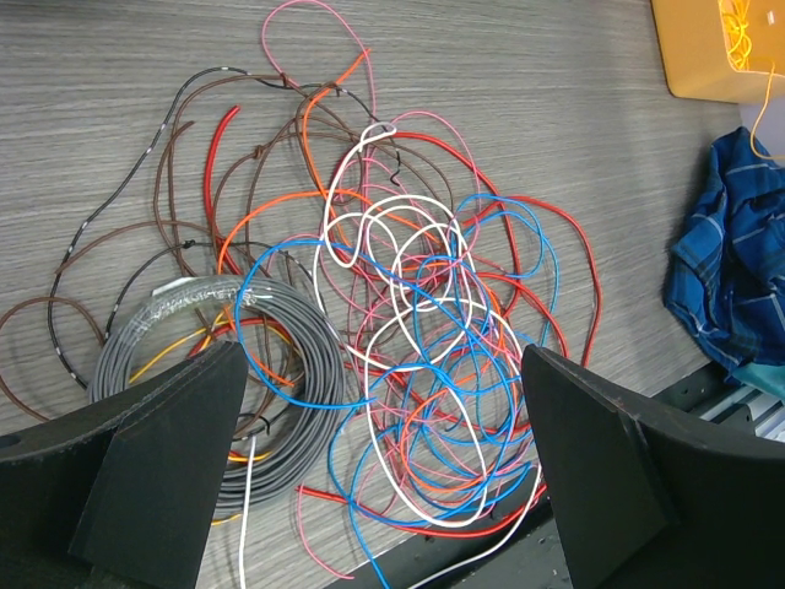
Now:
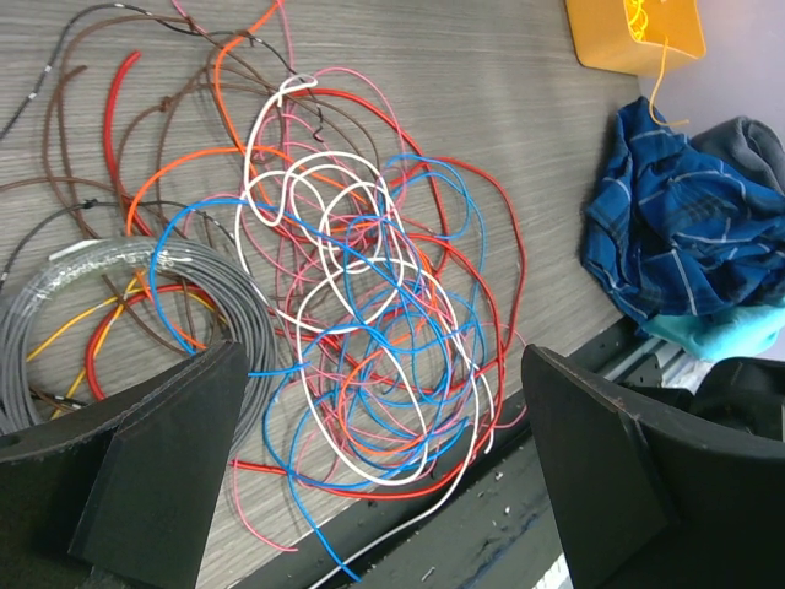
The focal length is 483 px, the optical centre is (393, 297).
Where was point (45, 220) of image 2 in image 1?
[152, 258]
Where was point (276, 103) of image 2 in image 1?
[357, 150]
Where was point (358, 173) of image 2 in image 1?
[433, 214]
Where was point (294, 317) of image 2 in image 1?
[364, 352]
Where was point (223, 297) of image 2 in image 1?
[298, 332]
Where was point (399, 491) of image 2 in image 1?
[456, 530]
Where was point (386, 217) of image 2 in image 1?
[458, 257]
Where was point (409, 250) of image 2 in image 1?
[478, 290]
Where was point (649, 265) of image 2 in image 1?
[743, 309]
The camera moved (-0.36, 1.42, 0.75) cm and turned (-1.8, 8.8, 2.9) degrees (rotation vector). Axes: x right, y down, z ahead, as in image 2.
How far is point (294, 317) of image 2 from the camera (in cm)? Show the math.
Match in image 1: (364, 352)
Lens distortion: small
With the camera's turn undone = (364, 352) rotated by (1.8, -8.8, -2.9) degrees = (291, 341)
Parallax in y = 341 - 317 = 24 px
Pixels from centre = 341 - 297 = 44 px
Depth = (focal length * move down - pixels from centre * move ahead) / parallax = (483 * 1.42 - 44 * 0.75) / 24 = (685.86 - 33) / 24 = 652.86 / 24 = 27.2 cm
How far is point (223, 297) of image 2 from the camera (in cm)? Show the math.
Match in image 1: (298, 332)
Lens distortion: small
With the camera's turn undone = (298, 332) rotated by (1.8, -8.8, -2.9) degrees = (220, 325)
Parallax in y = 325 - 297 = 28 px
Pixels from centre = 325 - 297 = 28 px
Depth = (focal length * move down - pixels from centre * move ahead) / parallax = (483 * 1.42 - 28 * 0.75) / 28 = (685.86 - 21) / 28 = 664.86 / 28 = 23.7 cm
